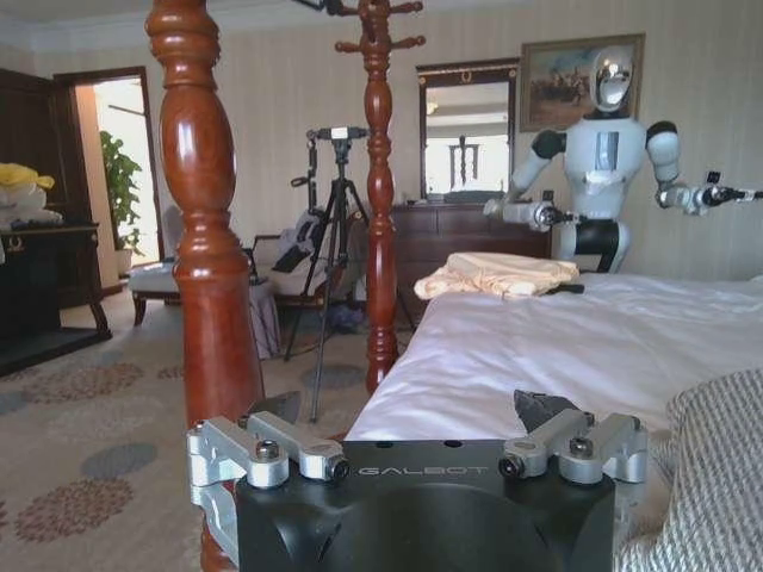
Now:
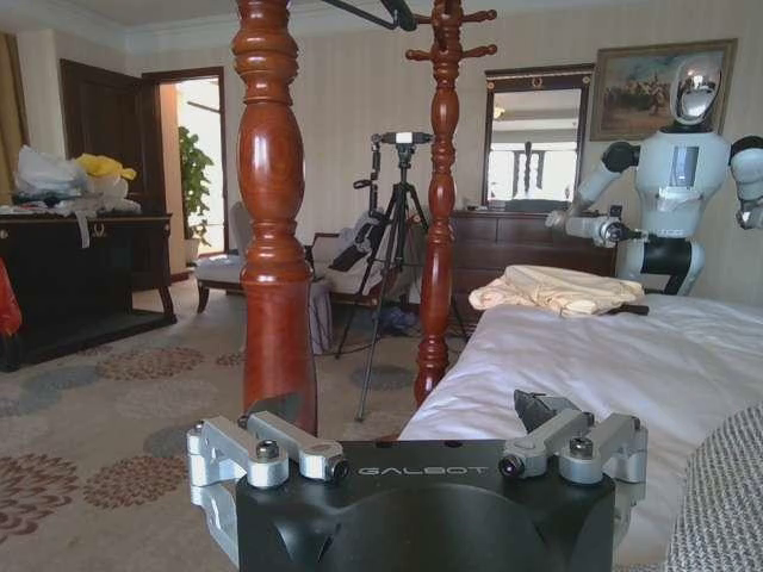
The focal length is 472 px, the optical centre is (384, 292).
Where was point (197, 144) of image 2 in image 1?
[122, 150]
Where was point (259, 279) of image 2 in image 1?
[193, 273]
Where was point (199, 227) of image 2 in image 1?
[131, 236]
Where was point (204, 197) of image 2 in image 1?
[134, 205]
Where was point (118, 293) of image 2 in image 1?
[43, 312]
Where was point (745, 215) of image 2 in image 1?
[663, 195]
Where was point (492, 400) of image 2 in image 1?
[444, 383]
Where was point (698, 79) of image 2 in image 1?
[613, 68]
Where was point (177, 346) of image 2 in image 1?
[113, 362]
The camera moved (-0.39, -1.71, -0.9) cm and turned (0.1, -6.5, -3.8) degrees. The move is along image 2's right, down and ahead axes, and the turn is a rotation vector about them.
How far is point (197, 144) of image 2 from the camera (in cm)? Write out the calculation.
Match in image 1: (122, 150)
Lens distortion: small
Corrected for the turn = (122, 150) rotated by (-0.1, 6.5, 3.8) degrees = (197, 144)
Disparity in x = 197 - 197 = 0 px, too small to triangulate
Depth: about 477.8 cm
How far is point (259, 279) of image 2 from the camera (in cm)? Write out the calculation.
Match in image 1: (193, 273)
Lens distortion: small
Corrected for the turn = (193, 273) rotated by (-0.1, 6.5, 3.8) degrees = (254, 264)
Disparity in y = 264 - 279 = -15 px
Pixels from centre = 264 - 292 = -28 px
Depth = (focal length * move down - pixels from centre * move ahead) / disparity = (472 * (-1.71) - (-28) * (-0.9)) / (-15) = (-807.12 - 25.2) / (-15) = -832.32 / (-15) = 55.5 cm
